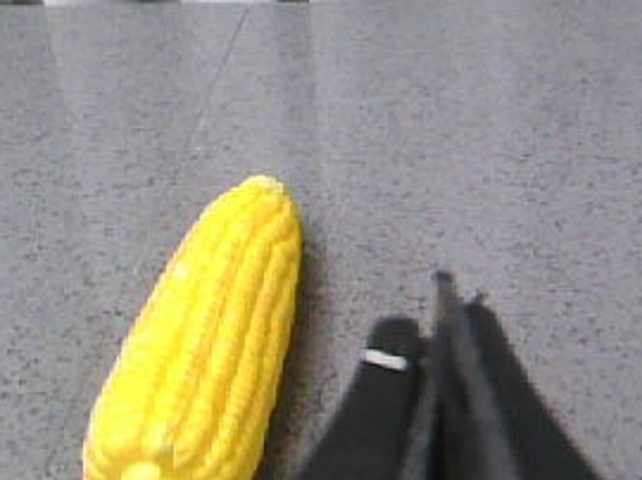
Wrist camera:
Input: is the camera less than 0.3m away from point (543,160)
[A] Yes [B] No
Output: B
Input: distance from camera to point (298,245)?
[A] 0.68m [B] 0.45m
Output: B
Input: What's the depth to point (448,340)?
[A] 0.11m [B] 0.05m [C] 0.07m [D] 0.04m
Output: A
Input: What distance is point (10,110) from the camera at?
[A] 0.64m [B] 0.18m [C] 0.42m [D] 0.27m
Output: A
Input: With point (24,390) as zero, what's the depth of point (139,81)?
[A] 0.22m [B] 0.32m
Output: A
Input: how far is point (448,340) from point (543,160) in real life
[A] 2.66m [B] 0.46m [C] 0.82m [D] 1.48m
Output: B
Input: Looking at this photo, what's the depth of point (284,200)?
[A] 0.47m [B] 0.75m
Output: A
